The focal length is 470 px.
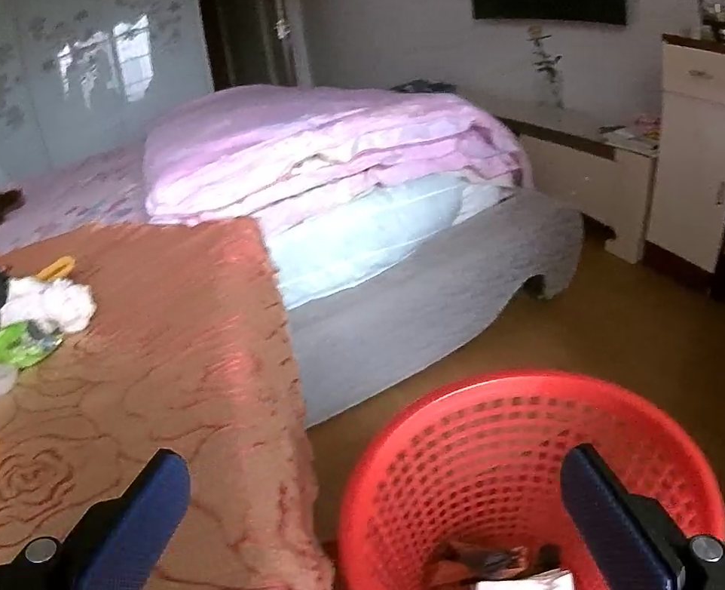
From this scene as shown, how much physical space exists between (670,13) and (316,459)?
187.5 cm

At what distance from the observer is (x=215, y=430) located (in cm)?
21.1

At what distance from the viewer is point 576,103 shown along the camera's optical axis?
5.894ft

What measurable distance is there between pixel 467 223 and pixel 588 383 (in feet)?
2.852

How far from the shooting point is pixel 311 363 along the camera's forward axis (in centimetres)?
90.3

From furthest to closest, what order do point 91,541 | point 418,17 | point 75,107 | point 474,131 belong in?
point 75,107 > point 418,17 > point 474,131 > point 91,541

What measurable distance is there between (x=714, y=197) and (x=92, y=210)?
5.814ft

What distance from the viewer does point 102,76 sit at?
297.8cm

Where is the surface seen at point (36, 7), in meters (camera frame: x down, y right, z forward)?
(-2.304, -2.548, 2.422)

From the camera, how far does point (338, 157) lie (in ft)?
3.005

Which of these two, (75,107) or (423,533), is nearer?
(423,533)

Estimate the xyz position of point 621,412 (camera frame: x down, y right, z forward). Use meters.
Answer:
(0.071, 0.162, 0.252)

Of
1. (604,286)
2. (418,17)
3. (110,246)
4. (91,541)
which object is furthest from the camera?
(418,17)

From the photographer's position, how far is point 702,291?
1.198 meters

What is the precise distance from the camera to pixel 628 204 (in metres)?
1.355

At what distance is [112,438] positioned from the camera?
211 mm

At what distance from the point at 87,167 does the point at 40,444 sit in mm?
2026

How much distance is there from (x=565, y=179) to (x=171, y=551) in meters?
1.712

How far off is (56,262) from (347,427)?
763mm

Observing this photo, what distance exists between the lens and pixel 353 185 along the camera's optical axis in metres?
0.942

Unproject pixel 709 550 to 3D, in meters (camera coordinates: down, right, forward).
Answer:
(0.044, 0.061, 0.055)

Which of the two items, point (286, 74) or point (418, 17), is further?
point (286, 74)

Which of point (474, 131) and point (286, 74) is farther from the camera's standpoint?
point (286, 74)
